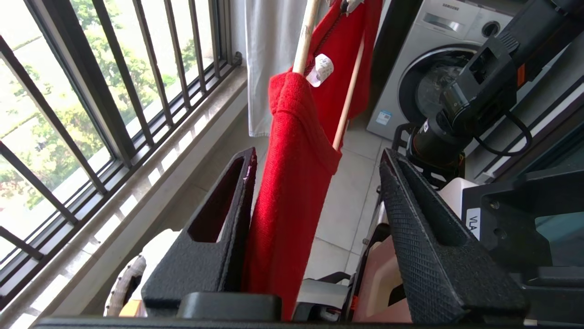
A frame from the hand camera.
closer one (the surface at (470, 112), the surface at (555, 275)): the surface at (555, 275)
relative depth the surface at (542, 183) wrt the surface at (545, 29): -7 inches
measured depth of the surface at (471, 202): 10 inches
